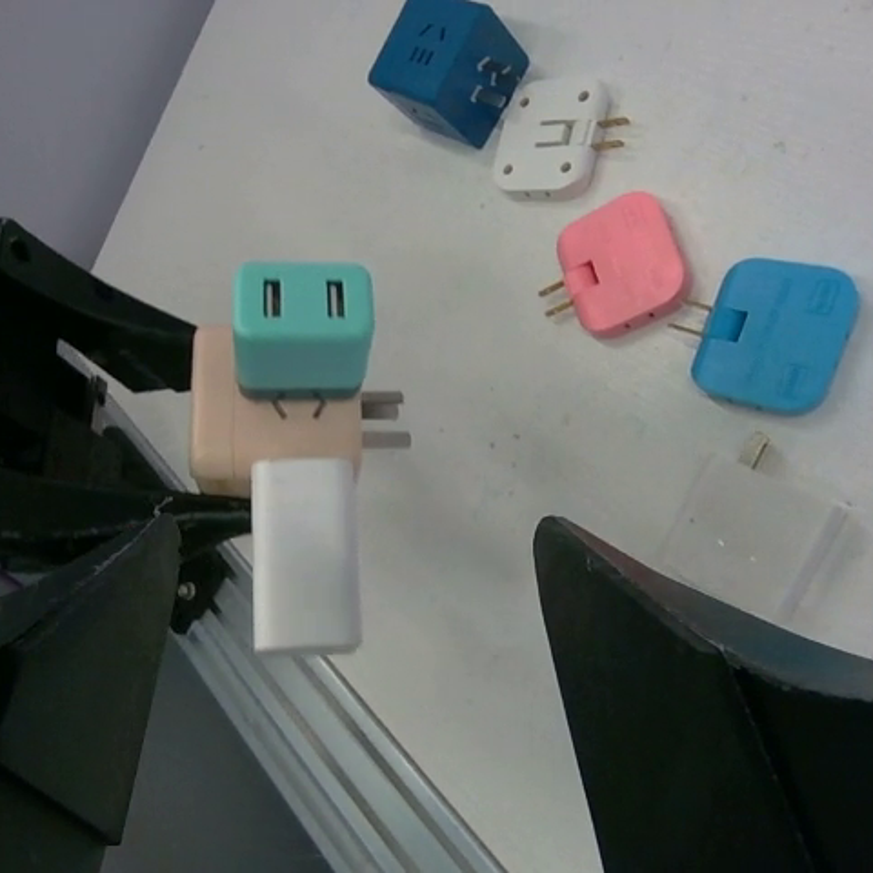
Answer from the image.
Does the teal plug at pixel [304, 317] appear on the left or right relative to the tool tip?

left

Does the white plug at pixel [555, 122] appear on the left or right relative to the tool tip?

right

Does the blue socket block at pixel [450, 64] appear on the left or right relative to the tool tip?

right

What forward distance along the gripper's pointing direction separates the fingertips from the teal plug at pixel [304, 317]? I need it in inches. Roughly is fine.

3

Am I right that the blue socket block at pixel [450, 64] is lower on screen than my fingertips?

no

